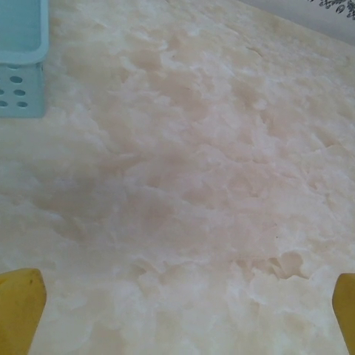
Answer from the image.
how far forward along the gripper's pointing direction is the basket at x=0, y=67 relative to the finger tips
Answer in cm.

About 14.0 centimetres

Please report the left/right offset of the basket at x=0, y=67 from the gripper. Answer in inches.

Left: 5.1 inches

